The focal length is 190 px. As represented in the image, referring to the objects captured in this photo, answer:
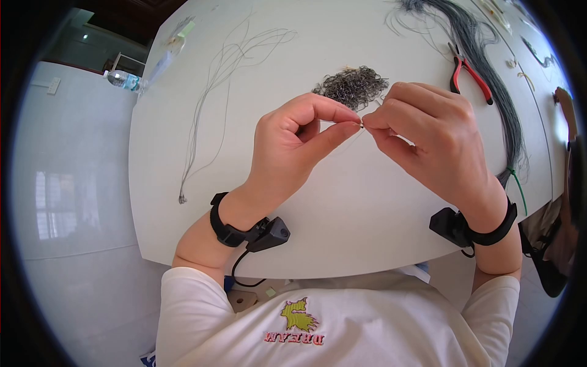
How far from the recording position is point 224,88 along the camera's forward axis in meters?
0.309

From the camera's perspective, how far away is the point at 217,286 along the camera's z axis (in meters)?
0.228

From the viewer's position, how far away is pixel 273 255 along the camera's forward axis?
27.9 centimetres

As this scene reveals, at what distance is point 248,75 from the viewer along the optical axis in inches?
11.41

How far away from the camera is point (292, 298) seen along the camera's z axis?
0.713 ft

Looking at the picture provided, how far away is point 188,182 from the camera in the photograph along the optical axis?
0.343 m

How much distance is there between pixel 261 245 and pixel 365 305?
0.168 metres

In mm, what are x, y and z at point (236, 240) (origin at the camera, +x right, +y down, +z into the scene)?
(-75, 69, 213)

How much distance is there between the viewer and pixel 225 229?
0.203 meters

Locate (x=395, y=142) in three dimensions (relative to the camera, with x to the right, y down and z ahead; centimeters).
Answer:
(7.7, -3.2, 13.1)

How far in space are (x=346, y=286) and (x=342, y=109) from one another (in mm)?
274

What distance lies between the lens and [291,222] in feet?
0.860

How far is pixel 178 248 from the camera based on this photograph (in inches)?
9.93

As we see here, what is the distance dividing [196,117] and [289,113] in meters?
0.289

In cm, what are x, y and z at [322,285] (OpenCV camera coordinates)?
(4.5, 18.3, 29.9)
